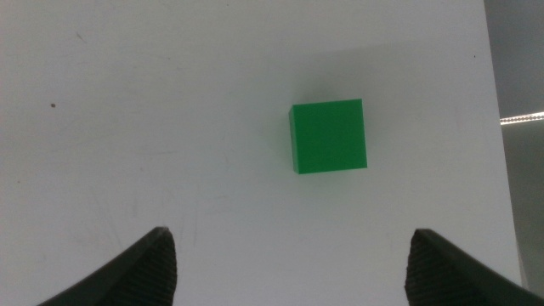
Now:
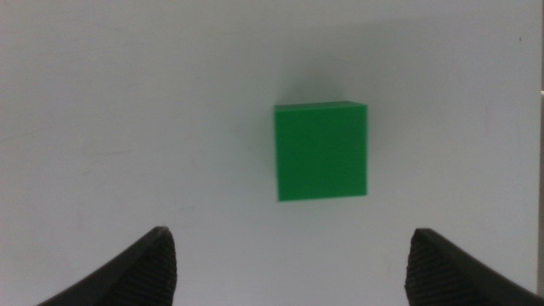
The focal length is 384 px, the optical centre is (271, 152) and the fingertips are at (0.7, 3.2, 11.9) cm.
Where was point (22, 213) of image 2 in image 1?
[87, 205]
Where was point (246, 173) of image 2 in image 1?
[268, 166]
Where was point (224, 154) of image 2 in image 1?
[251, 151]
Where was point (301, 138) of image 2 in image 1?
[314, 124]
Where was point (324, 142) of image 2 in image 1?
[332, 126]
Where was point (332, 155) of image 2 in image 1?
[339, 137]
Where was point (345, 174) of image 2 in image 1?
[349, 151]
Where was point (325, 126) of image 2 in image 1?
[331, 114]
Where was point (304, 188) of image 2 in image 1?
[318, 162]
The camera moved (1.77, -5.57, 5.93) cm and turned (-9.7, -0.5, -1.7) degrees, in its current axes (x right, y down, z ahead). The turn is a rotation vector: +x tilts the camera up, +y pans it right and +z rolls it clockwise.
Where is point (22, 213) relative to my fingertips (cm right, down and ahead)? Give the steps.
In image 1: (87, 205)
Lens distortion: small
Corrected for the turn = (87, 205) rotated by (9.7, 0.5, 1.7) degrees = (92, 134)
Parallax in y = 134 - 213 = -79 px
Pixels from centre = 134 - 152 = -18 px
Depth = (focal length × move down - pixels from centre × move ahead) / parallax = (384 × (-5.57) - (-18) × 5.93) / (-79) = (-2138.88 - (-106.74)) / (-79) = -2032.14 / (-79) = 25.7 cm
Right of the camera = (x - centre x) × depth / focal length = (22 - 271) × 25.7 / 384 = -16.7 cm
Down from the camera = (y - centre y) × depth / focal length = (213 - 152) × 25.7 / 384 = 4.1 cm
Offset = (right, down, depth) - fingertips = (-16.7, 4.1, 25.7) - (0.7, 3.2, 11.9) = (-17.4, 0.9, 13.8) cm
Between the fingers? no
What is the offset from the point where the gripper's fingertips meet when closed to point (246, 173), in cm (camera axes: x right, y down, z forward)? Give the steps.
In image 1: (268, 166)
Lens distortion: small
Corrected for the turn = (268, 166) rotated by (9.7, 0.5, 1.7) degrees = (272, 101)
Parallax in y = 101 - 173 = -72 px
Pixels from centre = 101 - 152 = -51 px
Depth = (focal length × move down - pixels from centre × move ahead) / parallax = (384 × (-5.57) - (-51) × 5.93) / (-72) = (-2138.88 - (-302.43)) / (-72) = -1836.45 / (-72) = 25.5 cm
Right of the camera = (x - centre x) × depth / focal length = (246 - 271) × 25.5 / 384 = -1.7 cm
Down from the camera = (y - centre y) × depth / focal length = (173 - 152) × 25.5 / 384 = 1.4 cm
Offset = (right, down, depth) - fingertips = (-1.7, 1.4, 25.5) - (0.7, 3.2, 11.9) = (-2.4, -1.8, 13.6) cm
Between the fingers? no
